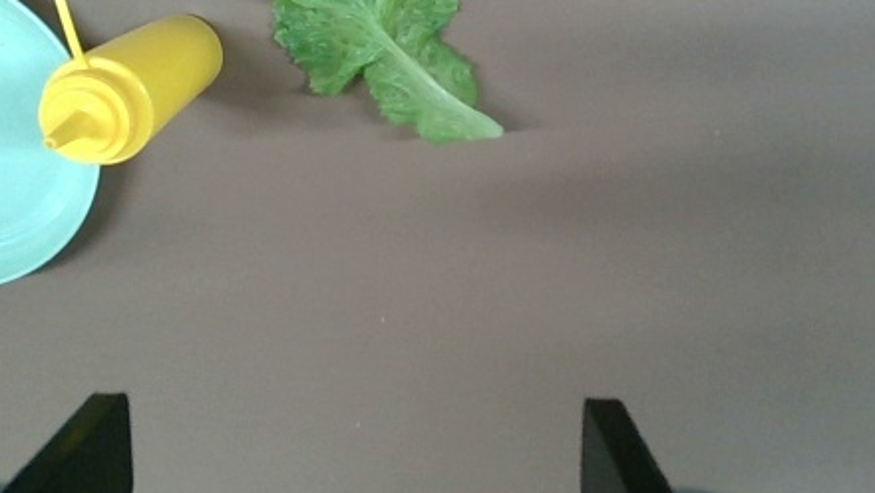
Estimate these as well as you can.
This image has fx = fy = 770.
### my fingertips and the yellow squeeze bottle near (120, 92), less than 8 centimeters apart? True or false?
false

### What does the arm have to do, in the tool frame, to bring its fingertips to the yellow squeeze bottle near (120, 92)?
left: 10.8 centimeters / up: 6.0 centimeters / forward: 16.0 centimeters

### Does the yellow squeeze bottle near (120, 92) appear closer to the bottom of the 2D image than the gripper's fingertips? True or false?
false

